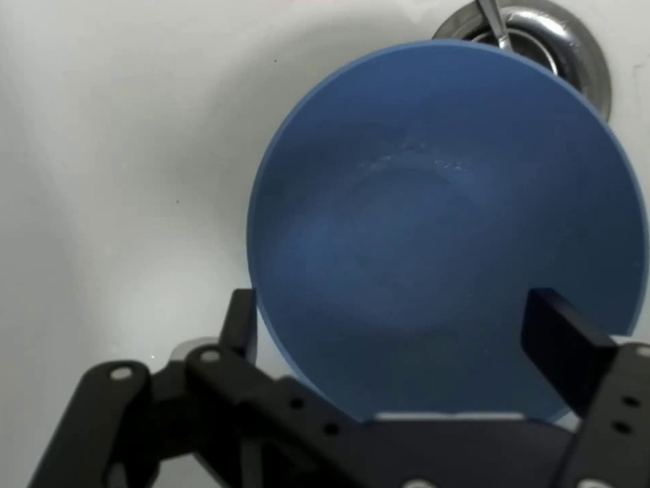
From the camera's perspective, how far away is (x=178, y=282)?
0.259m

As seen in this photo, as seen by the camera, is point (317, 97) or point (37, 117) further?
point (37, 117)

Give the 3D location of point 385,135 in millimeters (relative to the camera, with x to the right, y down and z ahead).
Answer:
(31, -56, 260)

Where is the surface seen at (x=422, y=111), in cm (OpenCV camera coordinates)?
(4.7, -6.5, 24.6)

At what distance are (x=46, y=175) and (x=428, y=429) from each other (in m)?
0.225

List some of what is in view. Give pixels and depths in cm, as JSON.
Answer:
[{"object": "blue bowl", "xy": [424, 216], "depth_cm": 27.3}, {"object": "drain", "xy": [581, 54], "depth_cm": 29.4}]

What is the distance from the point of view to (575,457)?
7.6 centimetres

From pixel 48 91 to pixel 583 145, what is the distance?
259 millimetres

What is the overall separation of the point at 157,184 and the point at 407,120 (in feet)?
0.439

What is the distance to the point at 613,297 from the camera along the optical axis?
8.63 inches

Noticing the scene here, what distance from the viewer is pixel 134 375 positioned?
0.103 m

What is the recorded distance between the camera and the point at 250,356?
0.138m

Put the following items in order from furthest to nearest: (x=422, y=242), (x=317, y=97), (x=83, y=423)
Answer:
(x=422, y=242) → (x=317, y=97) → (x=83, y=423)

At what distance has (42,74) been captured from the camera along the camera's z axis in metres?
0.248

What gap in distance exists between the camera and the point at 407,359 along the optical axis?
262 mm

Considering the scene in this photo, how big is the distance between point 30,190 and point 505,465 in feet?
0.749

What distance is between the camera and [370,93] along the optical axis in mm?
227

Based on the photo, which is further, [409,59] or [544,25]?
[544,25]
